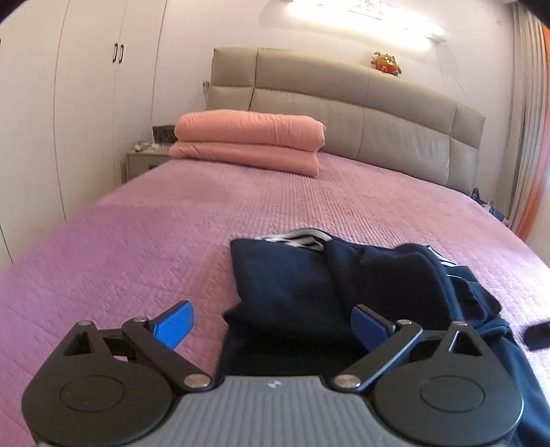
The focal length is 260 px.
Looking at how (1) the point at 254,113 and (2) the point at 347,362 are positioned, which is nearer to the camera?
(2) the point at 347,362

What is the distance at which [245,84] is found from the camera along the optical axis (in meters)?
1.356

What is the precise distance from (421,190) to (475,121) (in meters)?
0.937

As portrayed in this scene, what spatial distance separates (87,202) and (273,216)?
4.186ft

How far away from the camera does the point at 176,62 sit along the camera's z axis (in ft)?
4.885

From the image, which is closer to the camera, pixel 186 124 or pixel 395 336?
pixel 395 336

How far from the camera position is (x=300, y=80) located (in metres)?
1.316

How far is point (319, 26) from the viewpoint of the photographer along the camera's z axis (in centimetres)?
126.7

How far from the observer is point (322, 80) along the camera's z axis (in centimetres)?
130.1

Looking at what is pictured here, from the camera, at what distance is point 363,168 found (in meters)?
1.288

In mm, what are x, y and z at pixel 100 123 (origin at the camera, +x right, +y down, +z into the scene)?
(-1028, -737, 1168)

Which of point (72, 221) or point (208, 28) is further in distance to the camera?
point (208, 28)

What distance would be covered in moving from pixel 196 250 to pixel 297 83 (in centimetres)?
135.2

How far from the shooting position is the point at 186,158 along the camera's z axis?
38.65 inches

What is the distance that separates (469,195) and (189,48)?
2291 millimetres

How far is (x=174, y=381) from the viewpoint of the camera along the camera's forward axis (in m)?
0.061

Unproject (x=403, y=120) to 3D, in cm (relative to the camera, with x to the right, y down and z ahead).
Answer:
(81.3, -78.2, 132.8)

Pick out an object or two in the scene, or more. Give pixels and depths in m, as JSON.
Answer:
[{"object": "padded beige headboard", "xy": [395, 113], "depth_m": 1.327}, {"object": "small plush toy", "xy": [385, 64], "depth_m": 1.263}]
